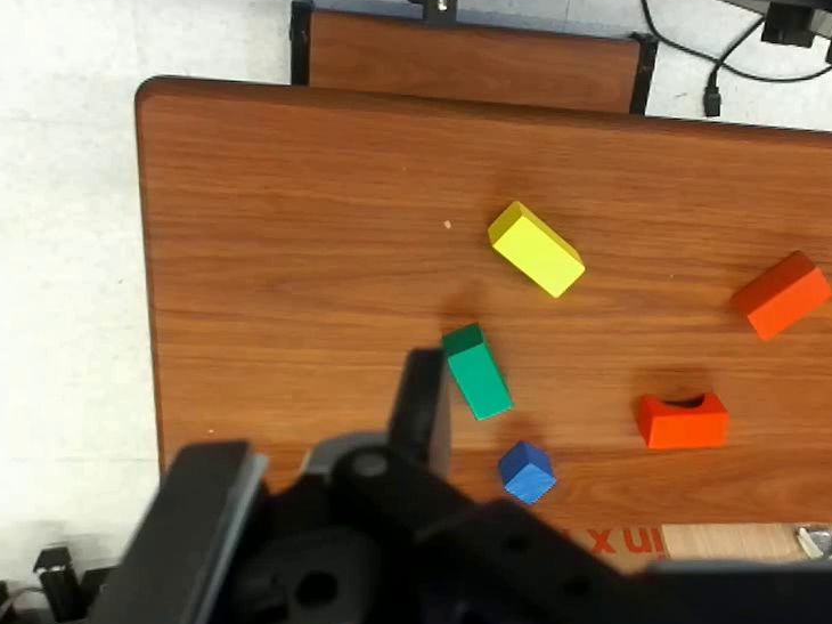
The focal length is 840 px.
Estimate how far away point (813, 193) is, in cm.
59.5
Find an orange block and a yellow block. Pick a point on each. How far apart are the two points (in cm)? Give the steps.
Orange block: at (784, 294), depth ≈ 61.3 cm
Yellow block: at (540, 253), depth ≈ 56.0 cm
Gap across the image ≈ 18.1 cm
Depth gap = 61.3 - 56.0 = 5.3 cm
Distance = √(gap across the image² + depth gap²) = √(18.1² + 5.3²) = 18.9 cm
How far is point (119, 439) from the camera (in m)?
1.442
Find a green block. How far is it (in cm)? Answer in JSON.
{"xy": [480, 375], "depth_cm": 56.8}
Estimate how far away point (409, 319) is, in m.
0.588
